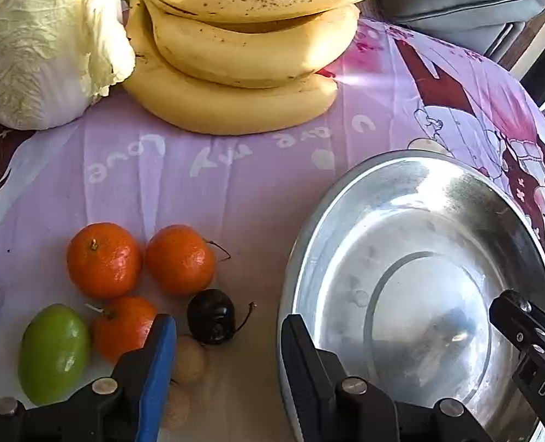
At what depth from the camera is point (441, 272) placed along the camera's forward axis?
0.213 m

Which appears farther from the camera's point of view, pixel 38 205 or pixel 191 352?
pixel 38 205

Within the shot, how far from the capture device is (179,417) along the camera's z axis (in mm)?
132

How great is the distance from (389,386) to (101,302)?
173mm

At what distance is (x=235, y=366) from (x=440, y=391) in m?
0.136

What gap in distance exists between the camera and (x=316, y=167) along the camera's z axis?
0.224 m

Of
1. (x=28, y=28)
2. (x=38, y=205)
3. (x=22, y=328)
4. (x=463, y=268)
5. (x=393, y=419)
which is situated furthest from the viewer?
(x=463, y=268)

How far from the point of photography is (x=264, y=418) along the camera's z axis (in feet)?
0.499

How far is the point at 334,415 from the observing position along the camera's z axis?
0.073 m

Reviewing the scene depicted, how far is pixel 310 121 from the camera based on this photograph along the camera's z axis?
248 mm

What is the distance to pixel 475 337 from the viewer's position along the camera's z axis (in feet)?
0.651

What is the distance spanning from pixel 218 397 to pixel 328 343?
2.62 inches

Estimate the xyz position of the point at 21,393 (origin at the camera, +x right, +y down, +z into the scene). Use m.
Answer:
(-0.135, 0.095, 0.126)

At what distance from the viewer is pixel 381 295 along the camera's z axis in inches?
7.76

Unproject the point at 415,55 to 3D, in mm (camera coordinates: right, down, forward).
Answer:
(173, -192, 333)

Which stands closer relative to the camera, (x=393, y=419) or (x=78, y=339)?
(x=393, y=419)

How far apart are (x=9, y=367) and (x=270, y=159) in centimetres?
21.0

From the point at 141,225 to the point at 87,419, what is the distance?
5.50 inches

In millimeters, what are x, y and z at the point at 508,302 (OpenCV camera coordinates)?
(146, 46, 162)

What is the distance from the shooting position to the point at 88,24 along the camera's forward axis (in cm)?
12.4

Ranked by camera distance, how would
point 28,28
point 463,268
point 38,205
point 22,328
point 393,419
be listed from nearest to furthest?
point 393,419 → point 28,28 → point 22,328 → point 38,205 → point 463,268

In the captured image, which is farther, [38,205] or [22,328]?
[38,205]

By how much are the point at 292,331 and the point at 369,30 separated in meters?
0.366
